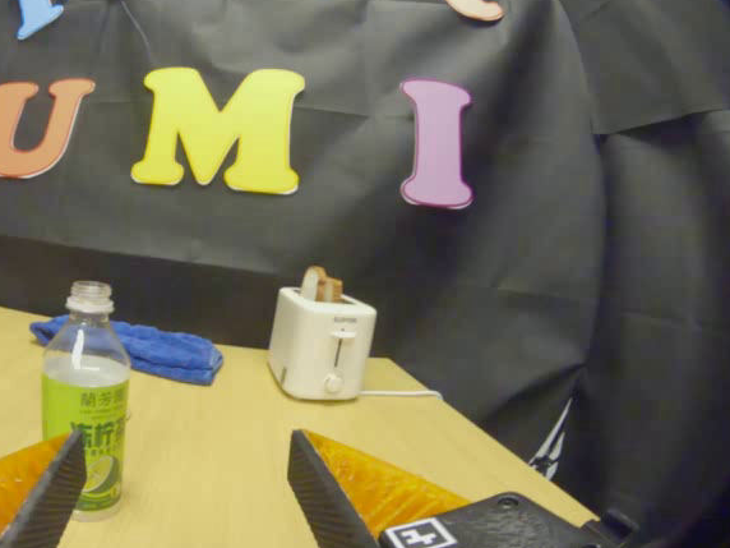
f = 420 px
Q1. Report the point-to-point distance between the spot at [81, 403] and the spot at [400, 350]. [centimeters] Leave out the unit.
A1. 70.5

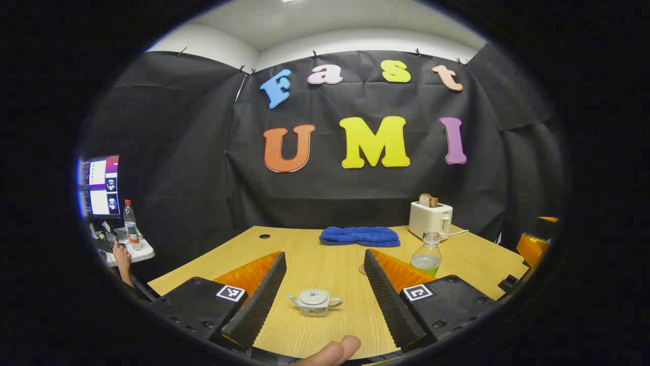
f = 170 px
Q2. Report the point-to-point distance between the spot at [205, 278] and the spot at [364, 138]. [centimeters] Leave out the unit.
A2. 89.9

